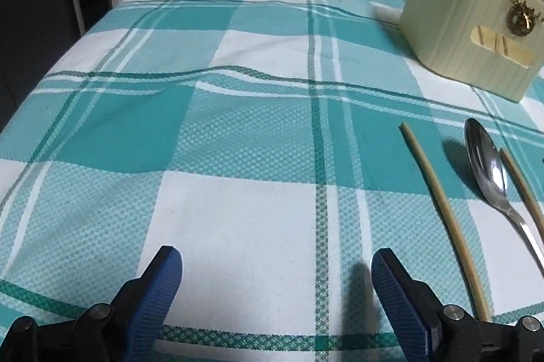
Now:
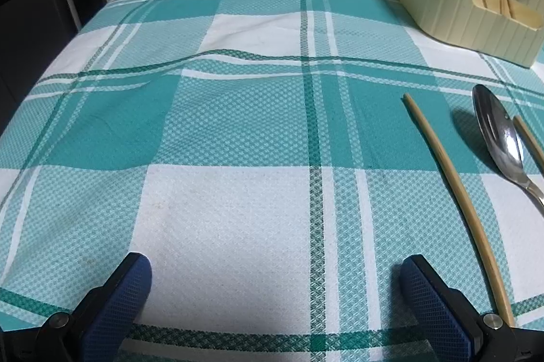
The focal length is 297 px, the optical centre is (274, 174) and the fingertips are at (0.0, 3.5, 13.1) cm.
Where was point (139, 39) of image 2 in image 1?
[151, 45]
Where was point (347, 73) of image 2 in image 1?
[350, 99]
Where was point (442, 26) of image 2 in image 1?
[439, 59]
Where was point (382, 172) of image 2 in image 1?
[380, 193]
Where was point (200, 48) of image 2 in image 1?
[213, 61]
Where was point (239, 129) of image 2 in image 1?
[251, 144]
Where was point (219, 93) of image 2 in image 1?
[232, 108]
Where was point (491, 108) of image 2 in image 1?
[480, 140]
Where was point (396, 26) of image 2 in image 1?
[396, 56]
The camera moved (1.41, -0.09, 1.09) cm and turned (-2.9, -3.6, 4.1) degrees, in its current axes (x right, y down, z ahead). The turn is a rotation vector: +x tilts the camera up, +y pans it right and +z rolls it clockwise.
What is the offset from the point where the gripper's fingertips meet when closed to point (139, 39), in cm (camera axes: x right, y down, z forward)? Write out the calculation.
In image 1: (151, 45)
Lens distortion: too large to triangulate
Depth ≈ 21.7 cm
Right of the camera ≈ -11.6 cm
Down from the camera ≈ -11.6 cm
From the fingertips = (right, down, depth) - fingertips = (-11.6, -11.6, 21.7) - (0.0, 3.5, 13.1) = (-11.6, -15.1, 8.6) cm
Between the fingers? no
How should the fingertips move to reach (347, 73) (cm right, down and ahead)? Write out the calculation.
In image 1: (350, 99)
Lens distortion: small
Without the rotation = (350, 99) rotated by (2.9, 3.6, -4.1) degrees = (365, 75)
Parallax in x = 365 - 347 = 18 px
Pixels from centre = 365 - 274 = 91 px
Depth = (focal length · move right - pixels from centre · move ahead) / parallax = (297 · 1.41 - 91 · 1.09) / 18 = (418.77 - 99.19) / 18 = 319.58 / 18 = 17.8 cm
Right of the camera ≈ 4.7 cm
Down from the camera ≈ -6.5 cm
From the fingertips = (right, down, depth) - fingertips = (4.7, -6.5, 17.8) - (0.0, 3.5, 13.1) = (4.7, -10.0, 4.7) cm
Between the fingers? no
